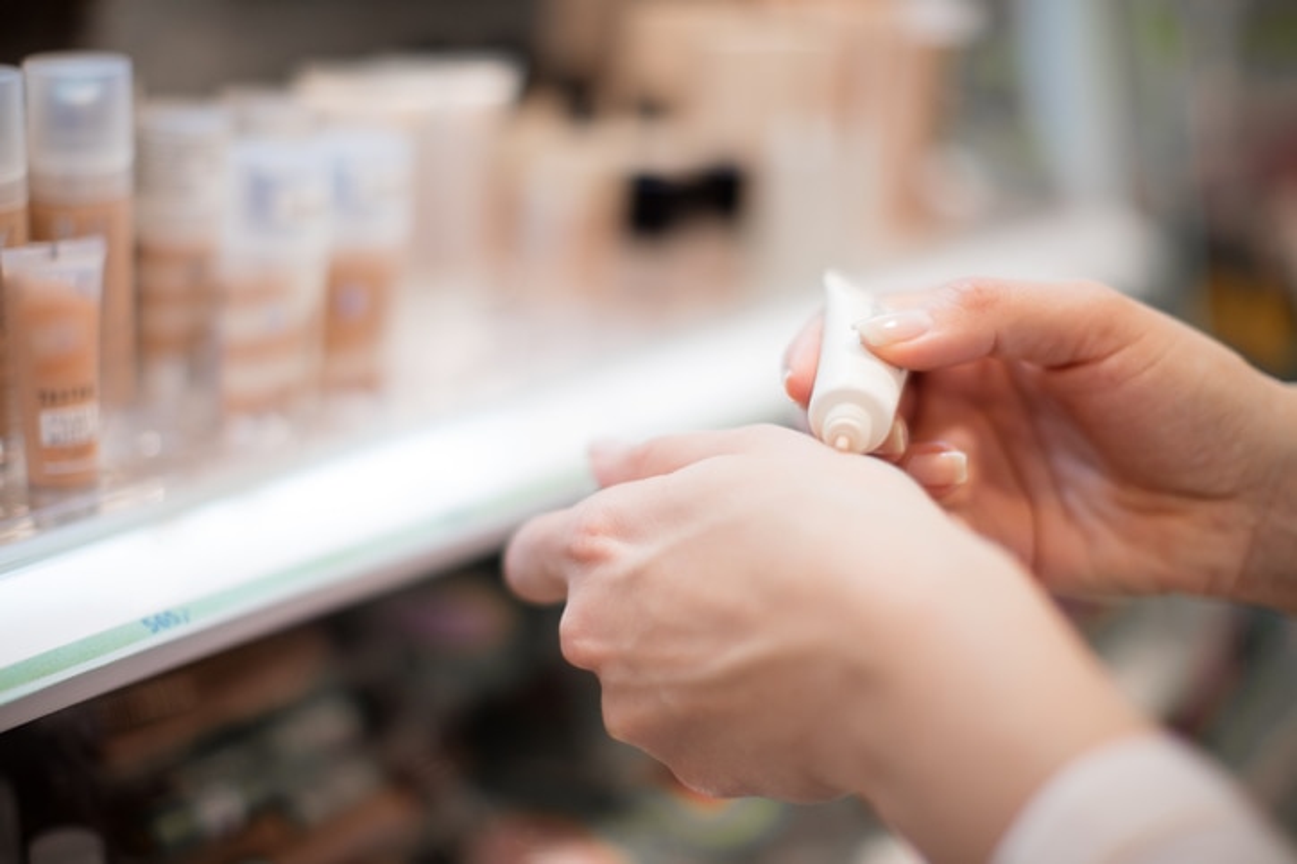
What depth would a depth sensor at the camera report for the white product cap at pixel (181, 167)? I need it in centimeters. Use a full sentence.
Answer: Relative to the camera, the white product cap at pixel (181, 167) sits at a depth of 67.7 cm.
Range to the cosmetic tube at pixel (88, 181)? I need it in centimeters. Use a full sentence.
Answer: From where the picture was taken, the cosmetic tube at pixel (88, 181) is about 63.2 cm away.
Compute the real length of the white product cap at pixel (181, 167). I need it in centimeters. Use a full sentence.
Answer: Measured along its longest side, the white product cap at pixel (181, 167) is about 4.9 cm.
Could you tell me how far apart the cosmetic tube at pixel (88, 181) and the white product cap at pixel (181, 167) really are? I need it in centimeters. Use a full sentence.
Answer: A string stretched from the cosmetic tube at pixel (88, 181) to the white product cap at pixel (181, 167) would measure 5.1 cm.
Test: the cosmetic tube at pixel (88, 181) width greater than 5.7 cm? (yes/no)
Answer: No.
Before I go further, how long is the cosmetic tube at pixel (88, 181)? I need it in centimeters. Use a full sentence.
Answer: Lengthwise, the cosmetic tube at pixel (88, 181) comes in at around 11.6 cm.
